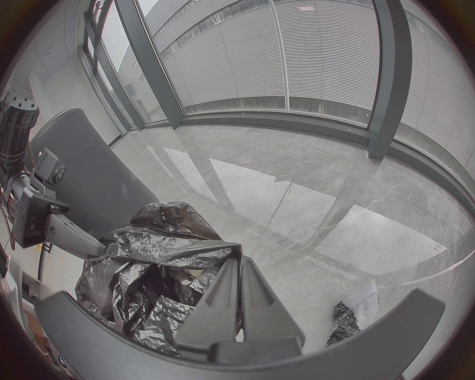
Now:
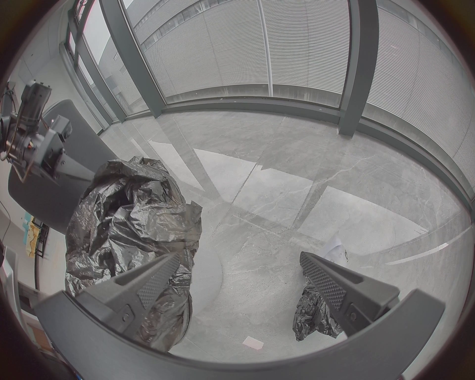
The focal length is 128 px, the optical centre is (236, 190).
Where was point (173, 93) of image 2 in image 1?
[191, 103]
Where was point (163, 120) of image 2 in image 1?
[182, 132]
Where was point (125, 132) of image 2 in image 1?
[143, 141]
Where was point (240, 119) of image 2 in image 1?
[265, 137]
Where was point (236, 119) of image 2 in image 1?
[260, 136]
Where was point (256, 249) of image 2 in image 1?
[287, 290]
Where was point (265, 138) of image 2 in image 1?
[293, 160]
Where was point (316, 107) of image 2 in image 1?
[344, 127]
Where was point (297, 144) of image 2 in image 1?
[328, 169]
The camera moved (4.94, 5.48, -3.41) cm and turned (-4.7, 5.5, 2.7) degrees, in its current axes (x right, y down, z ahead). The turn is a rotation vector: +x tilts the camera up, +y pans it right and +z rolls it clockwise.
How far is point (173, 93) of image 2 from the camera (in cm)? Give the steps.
Same point in image 1: (191, 103)
Lens distortion: too large to triangulate
Estimated depth: about 88.3 cm
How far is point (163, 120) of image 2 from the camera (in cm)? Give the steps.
Same point in image 1: (182, 132)
Lens distortion: too large to triangulate
Estimated depth: about 92.5 cm
